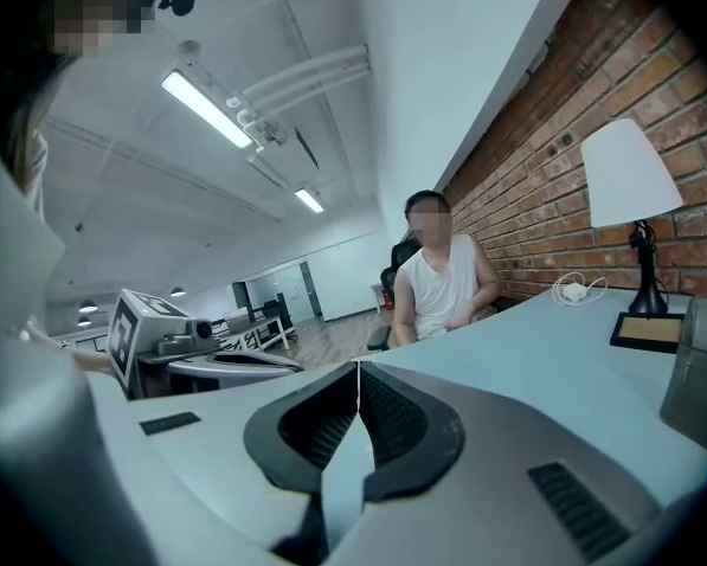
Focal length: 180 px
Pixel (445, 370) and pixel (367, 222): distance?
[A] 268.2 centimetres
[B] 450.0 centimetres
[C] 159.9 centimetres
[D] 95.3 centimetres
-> [B] 450.0 centimetres
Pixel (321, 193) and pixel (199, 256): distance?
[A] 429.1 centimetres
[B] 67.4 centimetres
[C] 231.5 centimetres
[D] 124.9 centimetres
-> [A] 429.1 centimetres
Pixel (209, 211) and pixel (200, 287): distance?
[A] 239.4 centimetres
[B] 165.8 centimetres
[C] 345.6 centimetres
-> [A] 239.4 centimetres
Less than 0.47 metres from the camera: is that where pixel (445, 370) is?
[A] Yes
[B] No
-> [A] Yes
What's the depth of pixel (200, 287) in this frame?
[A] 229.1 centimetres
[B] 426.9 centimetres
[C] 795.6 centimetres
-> [B] 426.9 centimetres
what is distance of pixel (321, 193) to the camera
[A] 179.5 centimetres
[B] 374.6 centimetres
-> [B] 374.6 centimetres
